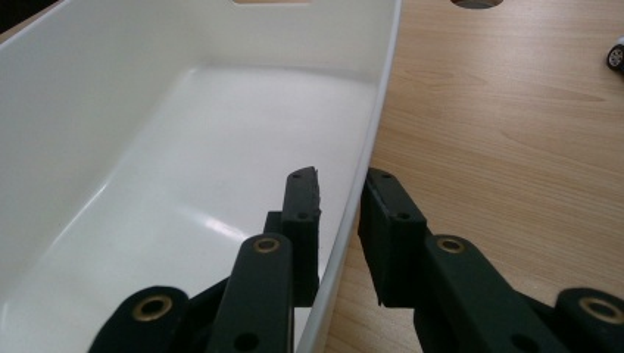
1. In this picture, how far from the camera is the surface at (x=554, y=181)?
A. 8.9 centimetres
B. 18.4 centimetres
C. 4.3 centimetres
B
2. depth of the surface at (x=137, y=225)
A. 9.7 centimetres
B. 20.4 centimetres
B
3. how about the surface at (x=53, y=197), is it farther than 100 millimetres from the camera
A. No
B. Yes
B
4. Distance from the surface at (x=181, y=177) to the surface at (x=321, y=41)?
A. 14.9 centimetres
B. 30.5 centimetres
A
